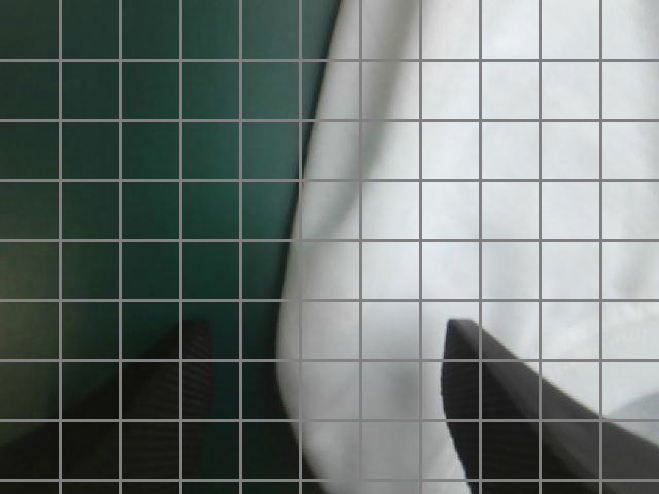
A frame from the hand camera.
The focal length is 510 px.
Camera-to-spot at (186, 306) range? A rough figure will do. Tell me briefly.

It's roughly 5 inches from the lens.

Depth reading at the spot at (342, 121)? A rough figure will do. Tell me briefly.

The camera is 5 inches from the spot at (342, 121).

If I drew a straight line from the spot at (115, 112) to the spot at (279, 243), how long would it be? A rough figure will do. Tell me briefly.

Straight line: 2 inches.

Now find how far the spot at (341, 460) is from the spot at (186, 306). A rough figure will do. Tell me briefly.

Just about 2 inches.

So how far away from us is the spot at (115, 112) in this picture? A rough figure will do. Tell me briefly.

Estimated at 5 inches.

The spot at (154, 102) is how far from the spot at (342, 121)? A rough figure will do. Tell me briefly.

The distance is about 2 inches.

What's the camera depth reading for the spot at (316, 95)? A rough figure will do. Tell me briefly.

Around 5 inches.

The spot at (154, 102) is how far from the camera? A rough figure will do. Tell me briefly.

That's 5 inches.

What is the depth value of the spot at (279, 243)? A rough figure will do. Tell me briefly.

Estimated at 5 inches.

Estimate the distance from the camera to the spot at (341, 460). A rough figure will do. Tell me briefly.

I'd say 5 inches.

